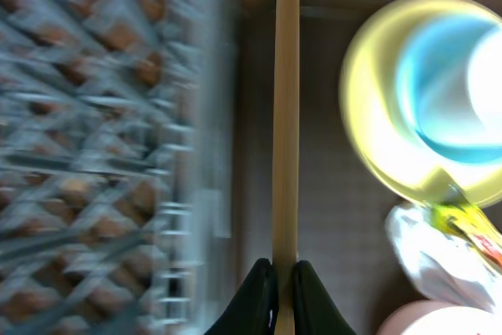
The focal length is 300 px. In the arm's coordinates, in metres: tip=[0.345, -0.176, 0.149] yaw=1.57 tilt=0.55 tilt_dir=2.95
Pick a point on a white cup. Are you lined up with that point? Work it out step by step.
White cup: at (501, 100)
Going straight down, the gripper lands at: (281, 274)
Gap right in the image ≈ 0.142 m
Gap up in the image ≈ 0.084 m
Image right, in the arm's axes = (cos(yaw), sin(yaw)) = (cos(1.57), sin(1.57)) = (0.001, 1.000)
Image up, in the arm's axes = (-sin(yaw), cos(yaw)) = (-1.000, 0.001)
Move = gap right × image right + gap up × image up = 0.142 × (0.001, 1.000) + 0.084 × (-1.000, 0.001) = (-0.084, 0.142) m
Goal = tip + move = (0.345, -0.176) + (-0.084, 0.142) = (0.261, -0.034) m
Length of the move = √((-0.084)² + 0.142²) = 0.165 m
Lined up (within 0.02 m)? 0.165 ≥ 0.02, so no
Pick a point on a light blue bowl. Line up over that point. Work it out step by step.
Light blue bowl: at (440, 46)
Going straight down, the gripper lands at: (281, 274)
Gap right in the image ≈ 0.138 m
Gap up in the image ≈ 0.143 m
Image right, in the arm's axes = (cos(yaw), sin(yaw)) = (cos(1.57), sin(1.57)) = (0.001, 1.000)
Image up, in the arm's axes = (-sin(yaw), cos(yaw)) = (-1.000, 0.001)
Move = gap right × image right + gap up × image up = 0.138 × (0.001, 1.000) + 0.143 × (-1.000, 0.001) = (-0.143, 0.138) m
Goal = tip + move = (0.345, -0.176) + (-0.143, 0.138) = (0.202, -0.038) m
Length of the move = √((-0.143)² + 0.138²) = 0.199 m
Already lined up (within 0.02 m)? 0.199 ≥ 0.02, so no
